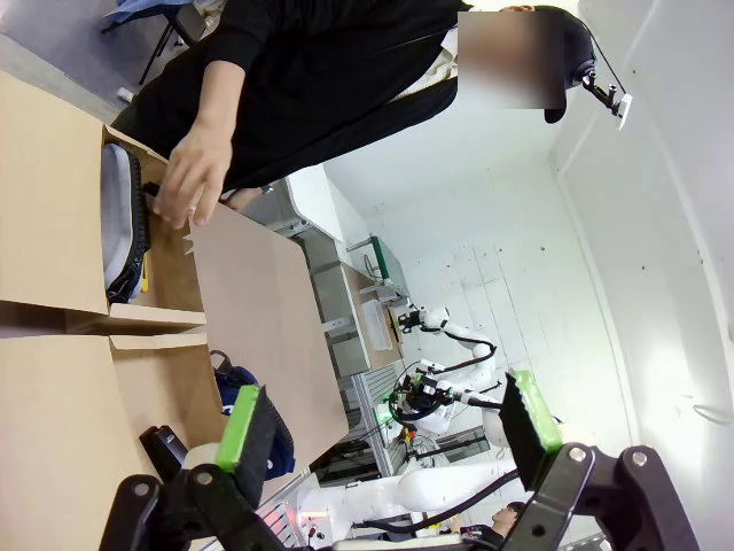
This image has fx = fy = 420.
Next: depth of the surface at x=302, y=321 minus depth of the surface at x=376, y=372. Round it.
Looks like -1.2 meters.
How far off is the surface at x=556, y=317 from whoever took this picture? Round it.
Maybe 3.2 meters.
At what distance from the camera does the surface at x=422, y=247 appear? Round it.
Estimated at 3.4 meters.
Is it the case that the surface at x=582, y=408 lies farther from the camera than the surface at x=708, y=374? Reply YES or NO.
YES
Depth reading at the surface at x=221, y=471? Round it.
Somewhere near 0.1 meters.
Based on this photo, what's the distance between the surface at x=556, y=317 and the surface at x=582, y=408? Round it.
Close to 0.8 meters.
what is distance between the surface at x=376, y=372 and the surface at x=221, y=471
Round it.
~2.2 meters
